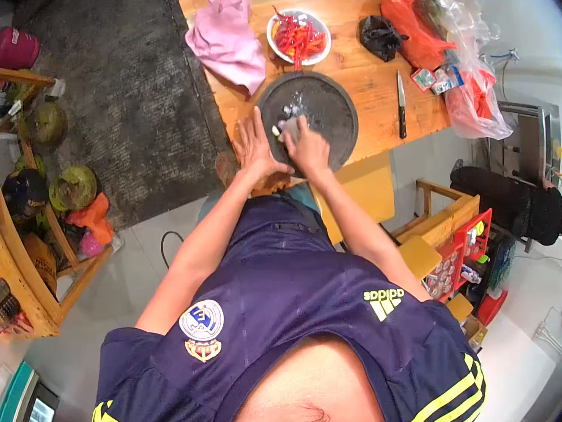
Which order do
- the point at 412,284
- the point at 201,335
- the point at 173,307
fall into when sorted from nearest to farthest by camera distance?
1. the point at 201,335
2. the point at 173,307
3. the point at 412,284

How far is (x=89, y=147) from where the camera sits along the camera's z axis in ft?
3.117

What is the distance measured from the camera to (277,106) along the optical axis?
50.0cm

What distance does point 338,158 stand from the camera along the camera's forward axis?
561 millimetres

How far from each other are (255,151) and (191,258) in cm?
25.5

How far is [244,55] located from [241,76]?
5.7cm

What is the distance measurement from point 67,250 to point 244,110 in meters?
1.214

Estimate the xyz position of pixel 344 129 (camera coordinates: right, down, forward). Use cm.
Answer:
(15.9, -19.7, 53.7)

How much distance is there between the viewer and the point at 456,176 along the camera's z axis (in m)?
1.706

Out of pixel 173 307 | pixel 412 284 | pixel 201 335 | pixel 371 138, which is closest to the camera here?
pixel 201 335

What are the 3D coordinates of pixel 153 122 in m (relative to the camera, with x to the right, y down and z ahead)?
(-0.674, -0.475, 1.049)

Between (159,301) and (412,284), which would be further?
(412,284)

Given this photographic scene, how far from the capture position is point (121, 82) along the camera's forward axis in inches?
36.16

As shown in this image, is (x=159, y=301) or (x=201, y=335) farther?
(x=159, y=301)

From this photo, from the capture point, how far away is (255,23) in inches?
17.45

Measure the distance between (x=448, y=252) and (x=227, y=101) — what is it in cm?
127.5

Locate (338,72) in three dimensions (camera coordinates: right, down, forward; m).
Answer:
(0.161, -0.363, 0.528)

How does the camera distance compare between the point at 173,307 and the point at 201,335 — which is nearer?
the point at 201,335

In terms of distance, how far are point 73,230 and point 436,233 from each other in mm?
2056

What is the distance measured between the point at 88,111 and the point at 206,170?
817 millimetres

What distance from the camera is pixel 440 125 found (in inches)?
26.20

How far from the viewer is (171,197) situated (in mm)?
1207

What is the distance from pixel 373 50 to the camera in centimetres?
50.8
